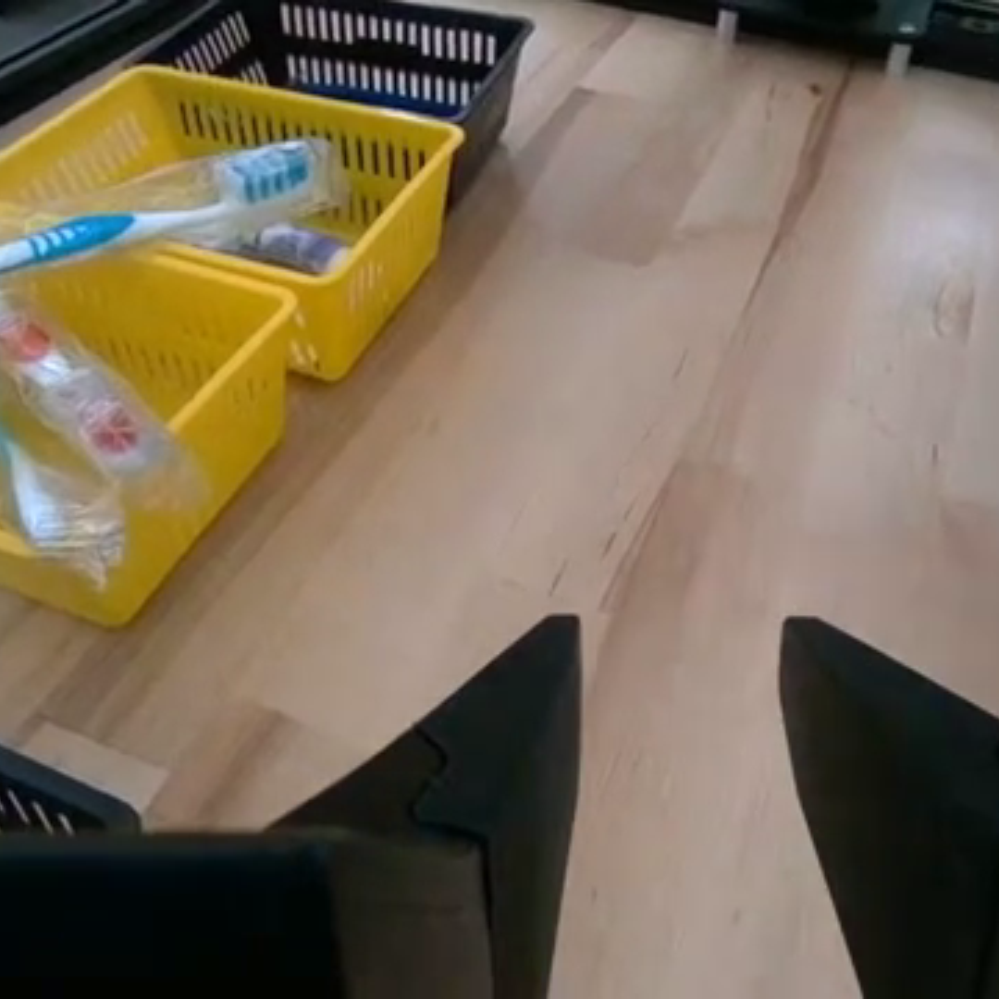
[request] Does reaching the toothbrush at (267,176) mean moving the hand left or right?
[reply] Should be left.
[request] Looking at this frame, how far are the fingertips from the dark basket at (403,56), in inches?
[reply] My estimate: 17 inches.
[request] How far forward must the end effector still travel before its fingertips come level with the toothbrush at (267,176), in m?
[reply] Still 0.25 meters.
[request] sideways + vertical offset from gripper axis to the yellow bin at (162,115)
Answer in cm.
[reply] It's 20 centimeters left and 8 centimeters up.
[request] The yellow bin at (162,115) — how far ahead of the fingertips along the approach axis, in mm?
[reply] It's 328 millimeters.
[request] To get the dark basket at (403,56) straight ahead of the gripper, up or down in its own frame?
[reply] Shift up.
